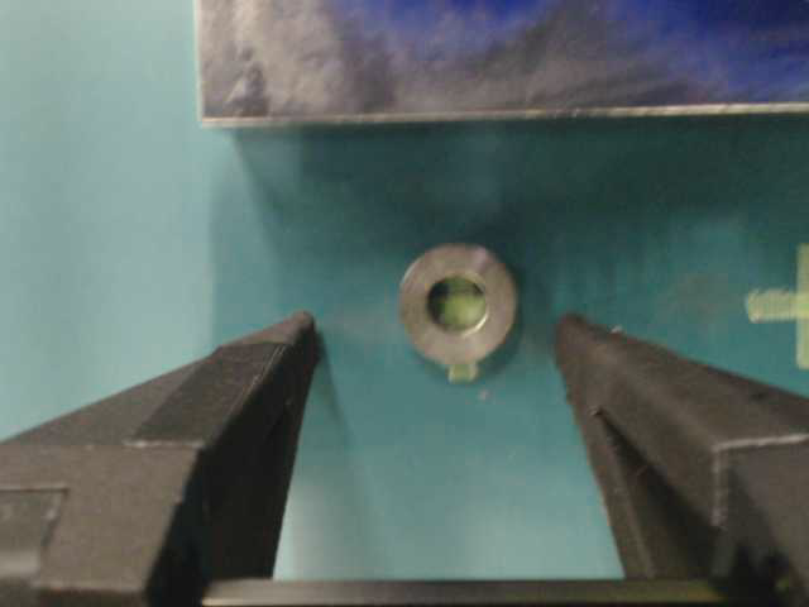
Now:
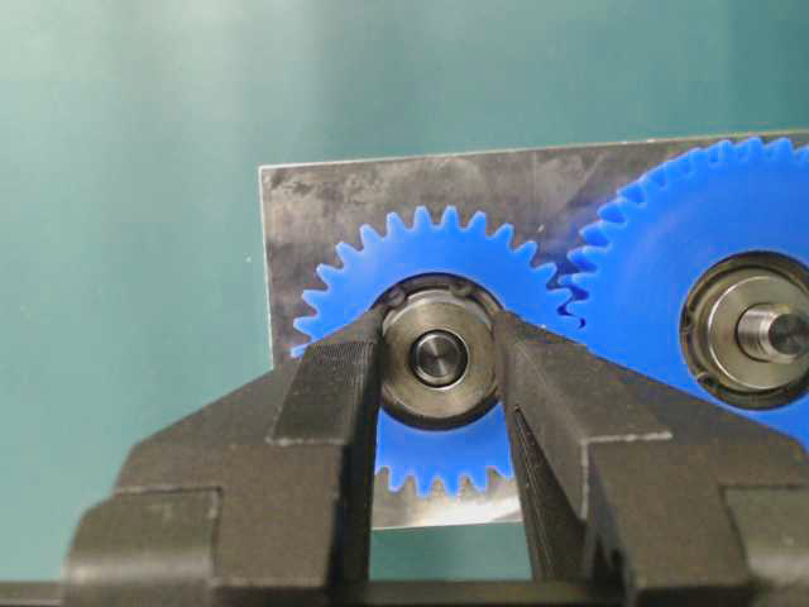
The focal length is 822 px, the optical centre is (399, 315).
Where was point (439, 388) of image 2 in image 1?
moved
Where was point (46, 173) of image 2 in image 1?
out of view
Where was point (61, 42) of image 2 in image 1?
out of view
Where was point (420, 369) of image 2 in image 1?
moved
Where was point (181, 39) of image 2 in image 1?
out of view
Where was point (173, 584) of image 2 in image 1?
on the gripper
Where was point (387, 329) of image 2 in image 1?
moved
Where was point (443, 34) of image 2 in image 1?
out of view
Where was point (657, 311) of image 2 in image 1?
out of view
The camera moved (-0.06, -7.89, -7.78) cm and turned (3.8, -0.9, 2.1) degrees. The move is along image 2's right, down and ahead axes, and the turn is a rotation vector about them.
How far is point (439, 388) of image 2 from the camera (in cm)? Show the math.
Match in image 1: it moved, so can't triangulate
Estimated depth ≈ 16.3 cm
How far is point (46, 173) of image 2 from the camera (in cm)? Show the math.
Match in image 1: out of view, so can't triangulate
Estimated depth ≈ 23.6 cm
